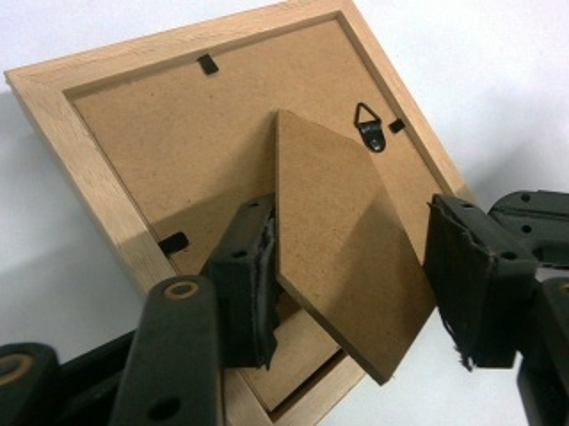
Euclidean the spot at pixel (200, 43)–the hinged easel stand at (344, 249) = 8.3 centimeters.
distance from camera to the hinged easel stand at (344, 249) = 8.4 centimeters.
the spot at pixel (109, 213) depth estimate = 10.2 centimeters.
